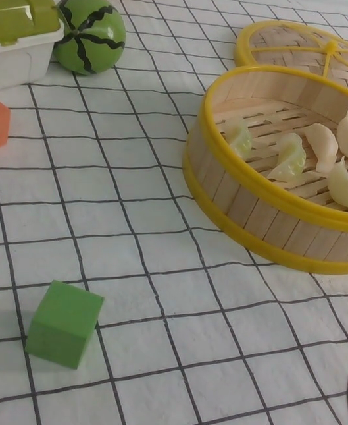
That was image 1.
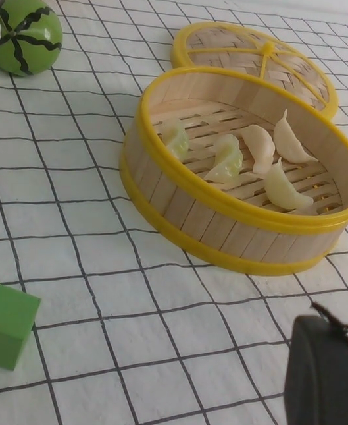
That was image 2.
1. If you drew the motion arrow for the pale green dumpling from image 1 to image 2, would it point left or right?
left
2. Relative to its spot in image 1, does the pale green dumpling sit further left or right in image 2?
left
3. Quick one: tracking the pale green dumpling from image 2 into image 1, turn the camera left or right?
right
